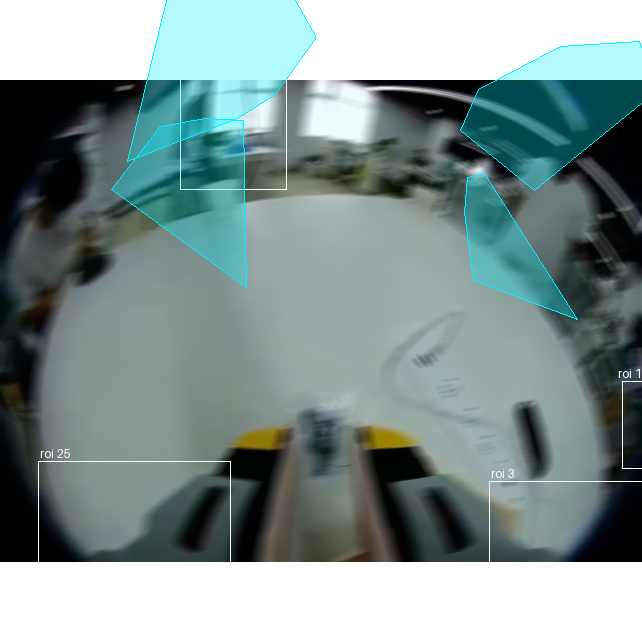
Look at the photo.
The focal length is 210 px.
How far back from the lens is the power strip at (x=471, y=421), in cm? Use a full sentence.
From the viewpoint of this photo, the power strip at (x=471, y=421) is 17.2 cm away.
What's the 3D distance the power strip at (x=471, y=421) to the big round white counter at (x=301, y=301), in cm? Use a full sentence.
The distance of the power strip at (x=471, y=421) from the big round white counter at (x=301, y=301) is about 23.7 cm.
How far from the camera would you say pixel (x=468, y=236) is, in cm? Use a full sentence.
The camera depth at pixel (x=468, y=236) is 55.3 cm.
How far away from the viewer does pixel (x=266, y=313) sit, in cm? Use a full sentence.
Pixel (x=266, y=313) has a depth from the camera of 22.3 cm.
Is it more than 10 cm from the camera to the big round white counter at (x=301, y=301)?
Yes
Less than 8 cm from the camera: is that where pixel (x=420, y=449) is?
No
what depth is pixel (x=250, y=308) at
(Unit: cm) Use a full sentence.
From the viewpoint of this photo, pixel (x=250, y=308) is 22.4 cm away.
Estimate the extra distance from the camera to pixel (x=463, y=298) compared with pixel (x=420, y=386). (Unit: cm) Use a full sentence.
Behind pixel (x=420, y=386), at a greater camera distance, sits pixel (x=463, y=298), by 10.9 cm.
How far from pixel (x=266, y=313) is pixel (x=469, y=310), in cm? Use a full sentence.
Going straight from pixel (x=469, y=310) to pixel (x=266, y=313) covers 30.5 cm.
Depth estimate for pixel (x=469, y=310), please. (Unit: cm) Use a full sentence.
The camera depth at pixel (x=469, y=310) is 28.6 cm.
